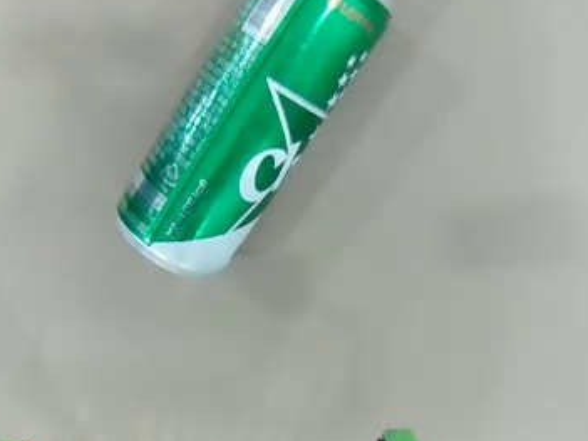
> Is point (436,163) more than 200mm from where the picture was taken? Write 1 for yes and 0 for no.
1
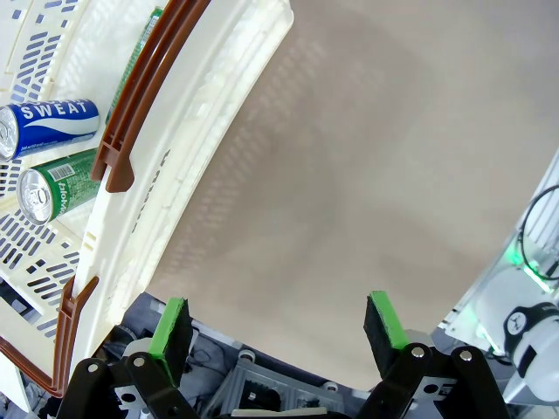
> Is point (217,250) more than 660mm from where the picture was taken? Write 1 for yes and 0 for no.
0
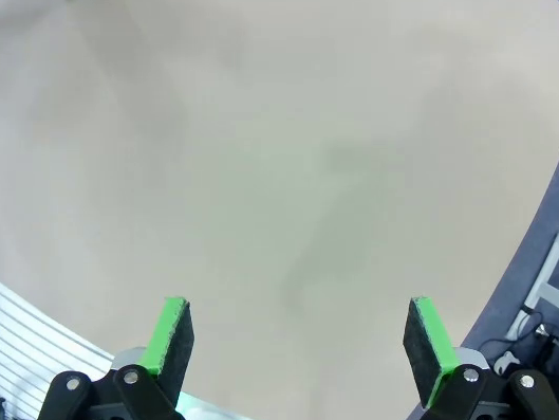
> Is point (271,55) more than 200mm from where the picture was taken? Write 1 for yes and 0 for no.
1
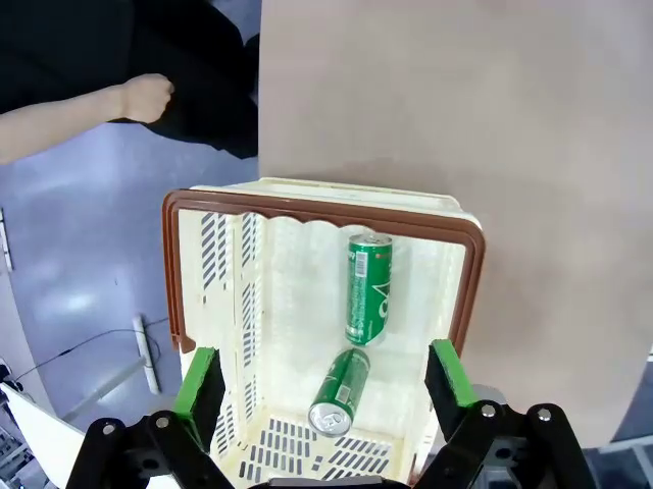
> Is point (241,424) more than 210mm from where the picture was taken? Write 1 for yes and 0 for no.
1
